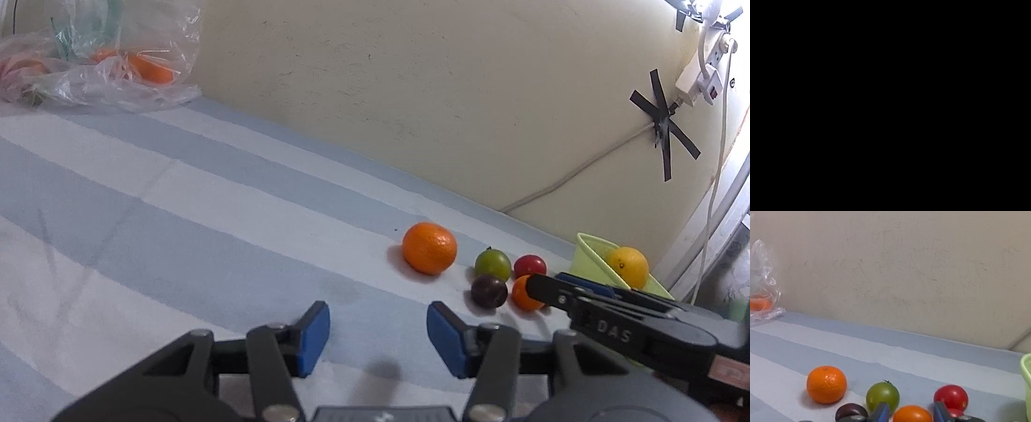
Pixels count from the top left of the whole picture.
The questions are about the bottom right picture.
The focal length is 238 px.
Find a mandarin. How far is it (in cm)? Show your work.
Position in the image: (826, 384)
Opposite edges: (826, 365), (826, 405)
Apparent span = 405 − 365 = 40 px
Physical span ≈ 3.7 cm
Distance from the camera = focal length × physical span ÷ apparent span = 238 × 3.7 ÷ 40 = 22.0 cm
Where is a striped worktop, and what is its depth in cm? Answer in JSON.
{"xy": [756, 350], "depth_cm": 29.8}
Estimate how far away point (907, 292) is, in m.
0.369
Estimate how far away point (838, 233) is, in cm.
35.9
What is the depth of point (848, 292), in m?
0.404
